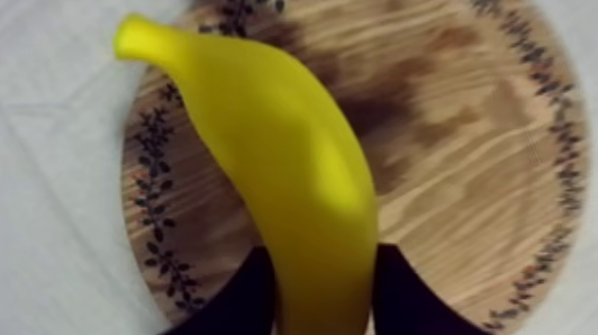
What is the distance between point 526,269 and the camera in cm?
27.2

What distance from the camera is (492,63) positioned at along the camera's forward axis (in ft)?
0.793

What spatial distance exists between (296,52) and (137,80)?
0.299ft

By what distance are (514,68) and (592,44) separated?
7.7cm

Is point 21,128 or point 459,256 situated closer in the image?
point 21,128

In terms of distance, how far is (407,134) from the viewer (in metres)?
0.251

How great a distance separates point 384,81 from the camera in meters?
0.243

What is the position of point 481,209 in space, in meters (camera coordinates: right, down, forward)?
(0.118, 0.028, 0.265)

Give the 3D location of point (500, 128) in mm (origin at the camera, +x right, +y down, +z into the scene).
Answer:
(126, -24, 253)

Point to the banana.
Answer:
[275, 163]

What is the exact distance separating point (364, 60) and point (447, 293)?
165mm

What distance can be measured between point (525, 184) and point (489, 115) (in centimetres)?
5.6

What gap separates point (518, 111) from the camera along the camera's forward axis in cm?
25.0

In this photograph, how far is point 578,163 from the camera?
0.839ft

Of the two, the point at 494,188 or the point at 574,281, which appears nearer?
the point at 494,188

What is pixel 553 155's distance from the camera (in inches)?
10.07

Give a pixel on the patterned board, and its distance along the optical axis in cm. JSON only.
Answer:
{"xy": [480, 141], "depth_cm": 25.5}

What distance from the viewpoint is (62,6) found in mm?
218
